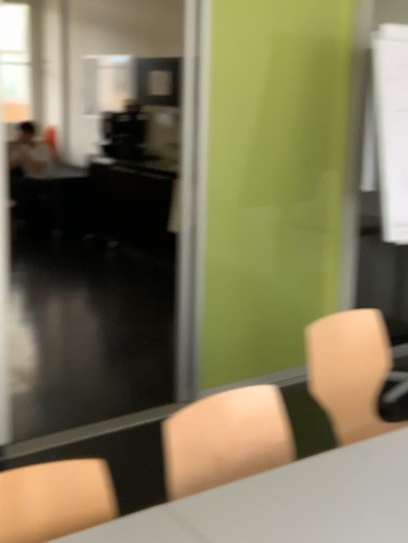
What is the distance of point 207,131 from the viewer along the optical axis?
3.91 metres

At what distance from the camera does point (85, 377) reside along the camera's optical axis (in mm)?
4455

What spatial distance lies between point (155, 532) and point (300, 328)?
9.64 ft

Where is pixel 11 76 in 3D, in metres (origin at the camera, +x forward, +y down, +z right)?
(3.20, -0.79, -0.78)

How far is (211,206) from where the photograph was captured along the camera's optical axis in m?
4.00

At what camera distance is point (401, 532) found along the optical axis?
167 cm

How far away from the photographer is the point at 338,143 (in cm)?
438

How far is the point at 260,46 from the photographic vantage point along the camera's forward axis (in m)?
3.96

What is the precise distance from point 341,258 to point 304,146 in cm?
72

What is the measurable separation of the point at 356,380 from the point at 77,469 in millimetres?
1404

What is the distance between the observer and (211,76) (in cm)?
384

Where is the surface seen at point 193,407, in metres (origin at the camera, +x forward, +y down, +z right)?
(2.07, 0.35, -0.03)

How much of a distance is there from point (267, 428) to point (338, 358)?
2.48ft

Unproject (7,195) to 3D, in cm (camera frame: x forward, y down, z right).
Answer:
(338, -32, -83)

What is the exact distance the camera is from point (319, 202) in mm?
4416

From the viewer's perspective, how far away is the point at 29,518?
1.71 m
